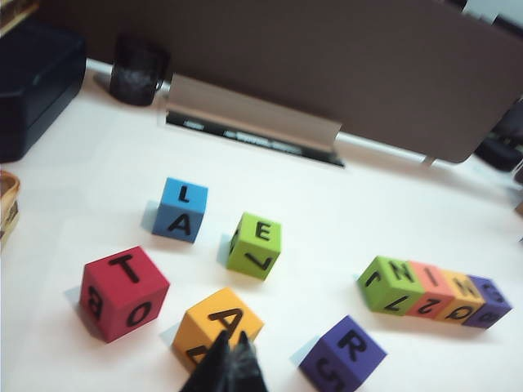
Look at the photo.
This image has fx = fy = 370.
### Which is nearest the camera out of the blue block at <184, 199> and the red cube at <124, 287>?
The red cube is nearer.

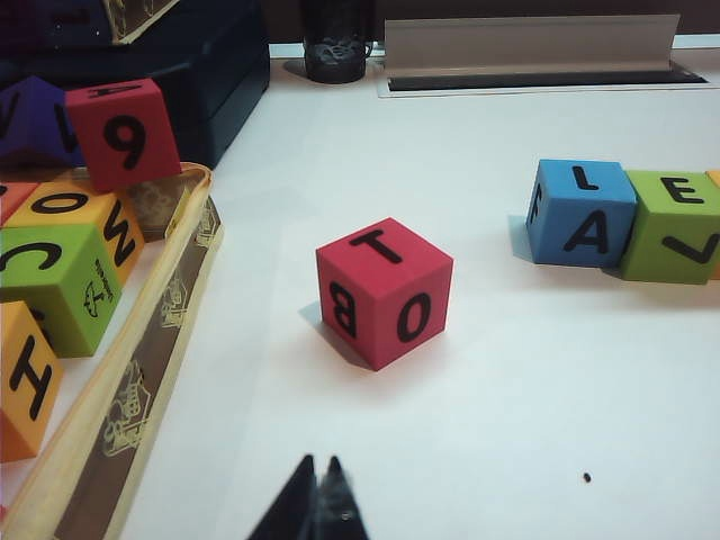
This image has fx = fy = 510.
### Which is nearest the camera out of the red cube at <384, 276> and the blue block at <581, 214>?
The red cube is nearer.

